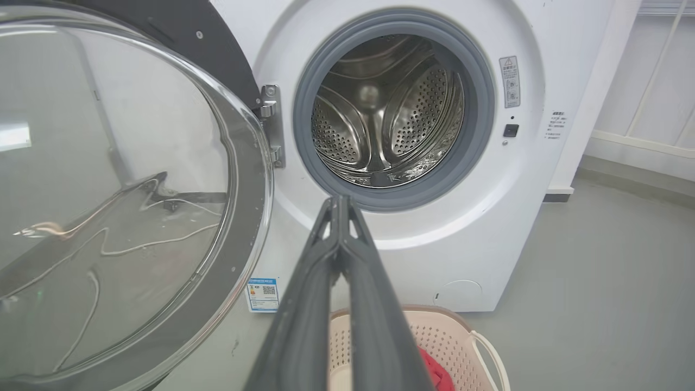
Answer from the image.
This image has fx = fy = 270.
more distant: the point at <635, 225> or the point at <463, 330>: The point at <635, 225>
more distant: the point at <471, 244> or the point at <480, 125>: The point at <471, 244>
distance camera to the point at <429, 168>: 21.1 inches
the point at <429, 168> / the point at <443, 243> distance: 6.3 inches
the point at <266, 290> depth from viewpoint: 24.0 inches
